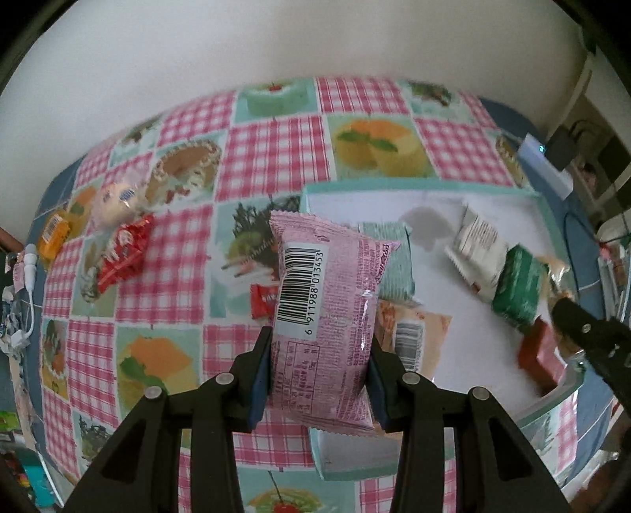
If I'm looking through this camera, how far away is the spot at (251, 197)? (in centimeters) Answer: 22.7
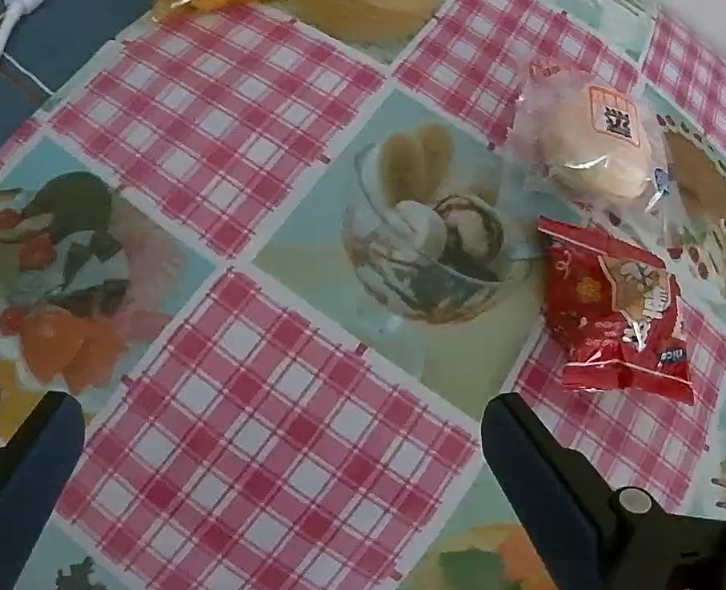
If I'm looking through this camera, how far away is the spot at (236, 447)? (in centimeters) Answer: 16.8
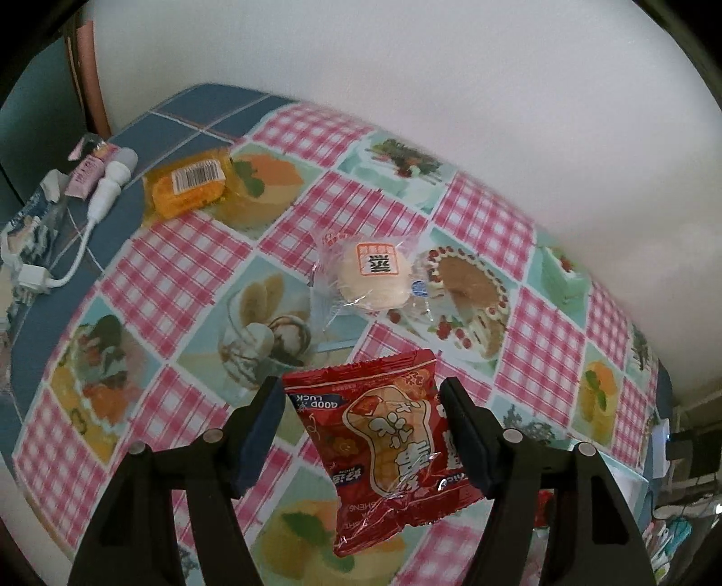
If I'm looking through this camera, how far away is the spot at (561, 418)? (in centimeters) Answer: 21.8
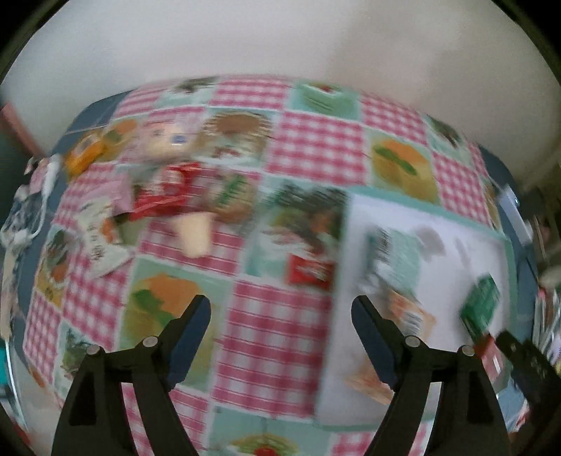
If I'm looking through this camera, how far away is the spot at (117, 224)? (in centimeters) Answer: 21.4
